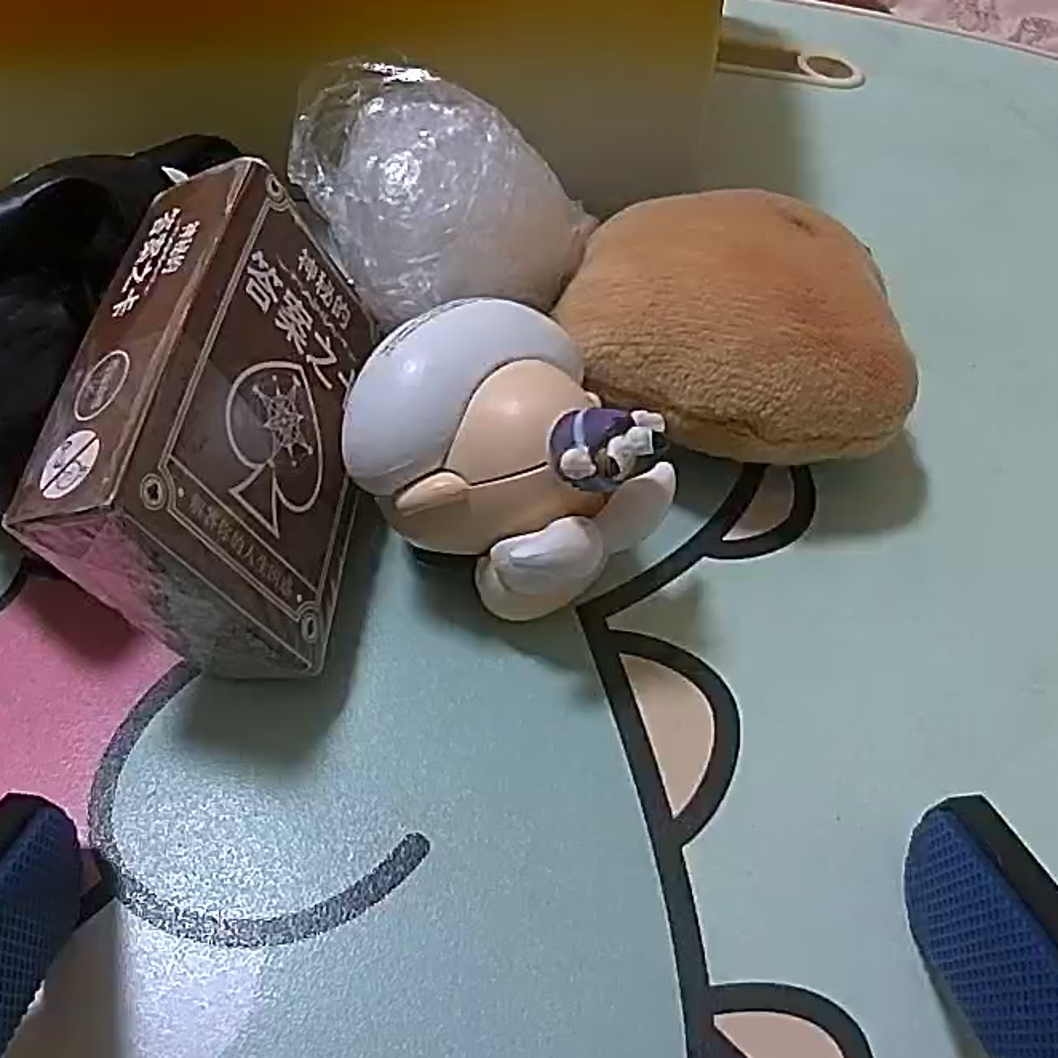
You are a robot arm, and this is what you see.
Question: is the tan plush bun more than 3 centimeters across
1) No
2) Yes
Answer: 2

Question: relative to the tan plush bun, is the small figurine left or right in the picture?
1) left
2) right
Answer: 1

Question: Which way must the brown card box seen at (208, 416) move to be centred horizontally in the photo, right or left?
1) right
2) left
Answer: 1

